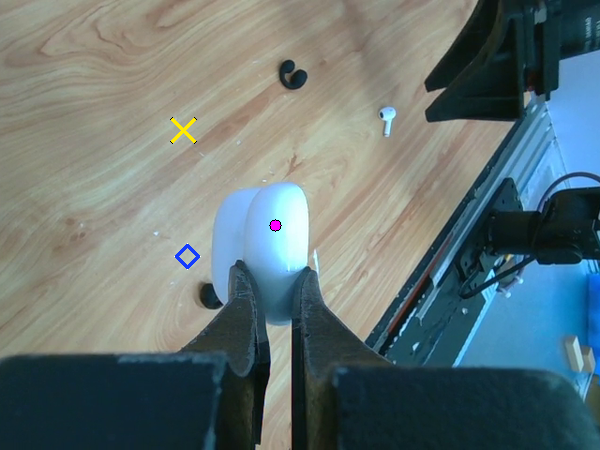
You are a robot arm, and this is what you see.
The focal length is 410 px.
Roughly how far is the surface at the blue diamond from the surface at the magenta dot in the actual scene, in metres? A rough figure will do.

~0.19 metres

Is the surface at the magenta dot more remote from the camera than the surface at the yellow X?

Nope

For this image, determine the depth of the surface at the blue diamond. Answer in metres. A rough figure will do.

~0.31 metres

